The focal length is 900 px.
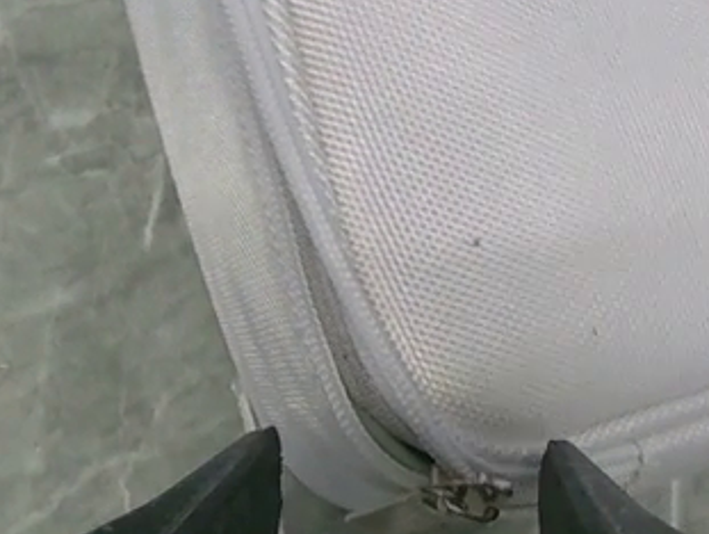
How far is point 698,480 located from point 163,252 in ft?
0.554

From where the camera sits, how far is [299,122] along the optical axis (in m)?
0.147

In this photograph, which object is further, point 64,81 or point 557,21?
point 64,81

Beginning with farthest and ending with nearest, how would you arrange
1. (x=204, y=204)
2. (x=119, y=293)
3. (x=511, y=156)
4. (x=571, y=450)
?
(x=119, y=293) > (x=204, y=204) > (x=511, y=156) > (x=571, y=450)

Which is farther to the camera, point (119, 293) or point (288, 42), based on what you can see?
point (119, 293)

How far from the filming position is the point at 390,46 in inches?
6.01

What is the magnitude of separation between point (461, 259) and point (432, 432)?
1.15 inches

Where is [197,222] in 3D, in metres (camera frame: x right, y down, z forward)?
(-0.036, -0.010, 0.214)

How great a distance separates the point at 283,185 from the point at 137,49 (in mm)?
110

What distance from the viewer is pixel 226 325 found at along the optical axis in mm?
213

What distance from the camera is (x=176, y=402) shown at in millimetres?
221

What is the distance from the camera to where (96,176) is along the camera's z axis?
22.8 cm

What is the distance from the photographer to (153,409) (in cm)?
21.9

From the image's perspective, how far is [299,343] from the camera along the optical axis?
153 mm

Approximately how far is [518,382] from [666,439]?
0.103ft

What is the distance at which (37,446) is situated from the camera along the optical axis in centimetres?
21.0

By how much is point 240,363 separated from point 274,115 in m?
0.091

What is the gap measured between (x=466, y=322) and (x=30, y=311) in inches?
4.61

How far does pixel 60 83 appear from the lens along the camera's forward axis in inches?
9.07

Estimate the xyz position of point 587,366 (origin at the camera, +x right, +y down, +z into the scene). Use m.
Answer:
(0.040, 0.017, 0.151)

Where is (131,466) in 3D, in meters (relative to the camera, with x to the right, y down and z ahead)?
(-0.053, 0.048, 0.215)

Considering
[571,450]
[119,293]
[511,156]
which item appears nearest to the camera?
[571,450]

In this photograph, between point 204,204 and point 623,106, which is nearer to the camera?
point 623,106
